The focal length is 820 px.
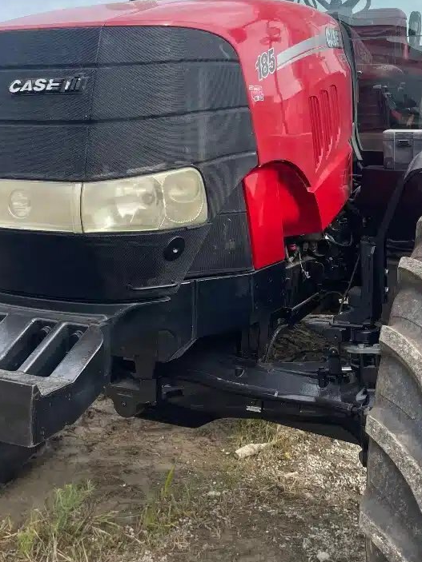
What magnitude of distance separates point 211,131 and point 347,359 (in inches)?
37.3

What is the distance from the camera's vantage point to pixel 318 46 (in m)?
2.74

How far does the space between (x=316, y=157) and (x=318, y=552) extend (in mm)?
1316

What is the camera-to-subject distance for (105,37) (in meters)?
2.12

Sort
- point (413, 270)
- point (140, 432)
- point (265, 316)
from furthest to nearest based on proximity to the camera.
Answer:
point (140, 432)
point (265, 316)
point (413, 270)

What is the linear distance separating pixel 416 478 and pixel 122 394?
1101mm

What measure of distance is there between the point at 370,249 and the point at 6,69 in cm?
145

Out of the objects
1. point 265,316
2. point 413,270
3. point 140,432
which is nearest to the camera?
point 413,270

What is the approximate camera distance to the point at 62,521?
2.90 m

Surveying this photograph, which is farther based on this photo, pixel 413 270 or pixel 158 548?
pixel 158 548

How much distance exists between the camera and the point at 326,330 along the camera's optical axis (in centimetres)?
293

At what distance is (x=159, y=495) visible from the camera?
3213 mm

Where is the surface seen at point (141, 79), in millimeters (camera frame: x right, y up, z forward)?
(-181, 523, 2111)

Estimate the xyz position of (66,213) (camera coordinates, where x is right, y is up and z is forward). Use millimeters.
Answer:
(-372, 174, 2128)

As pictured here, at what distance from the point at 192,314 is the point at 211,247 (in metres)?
0.20

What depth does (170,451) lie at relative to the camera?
145 inches

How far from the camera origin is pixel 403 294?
2.12 m

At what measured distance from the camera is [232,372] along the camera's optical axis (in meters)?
2.64

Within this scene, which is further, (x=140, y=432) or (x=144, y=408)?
(x=140, y=432)

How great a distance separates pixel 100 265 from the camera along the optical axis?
2.17 meters

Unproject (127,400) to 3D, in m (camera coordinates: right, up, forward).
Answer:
(-0.26, -0.37, 2.64)

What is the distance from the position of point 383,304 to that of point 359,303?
0.33ft

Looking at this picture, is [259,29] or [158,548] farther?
[158,548]
